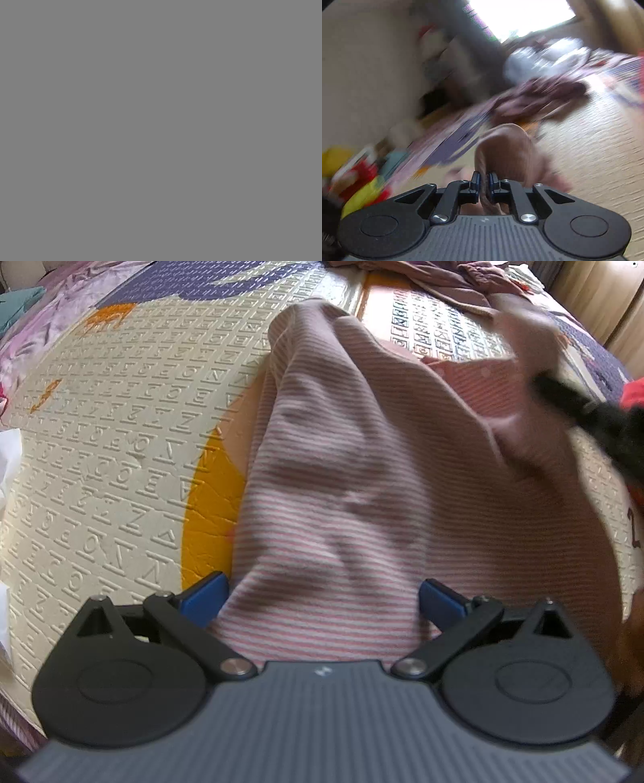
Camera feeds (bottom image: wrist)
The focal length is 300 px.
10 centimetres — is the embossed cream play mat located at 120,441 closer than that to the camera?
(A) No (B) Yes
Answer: A
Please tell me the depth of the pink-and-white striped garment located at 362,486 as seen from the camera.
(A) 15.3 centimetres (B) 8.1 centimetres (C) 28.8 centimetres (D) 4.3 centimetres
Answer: A
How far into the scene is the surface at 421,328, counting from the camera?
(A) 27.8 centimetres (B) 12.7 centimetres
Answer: A
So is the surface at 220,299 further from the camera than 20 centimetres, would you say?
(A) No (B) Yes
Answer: B
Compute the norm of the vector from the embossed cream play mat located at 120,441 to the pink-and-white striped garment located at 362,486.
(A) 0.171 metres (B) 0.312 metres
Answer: A
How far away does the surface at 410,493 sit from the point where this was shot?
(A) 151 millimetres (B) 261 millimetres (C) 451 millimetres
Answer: A
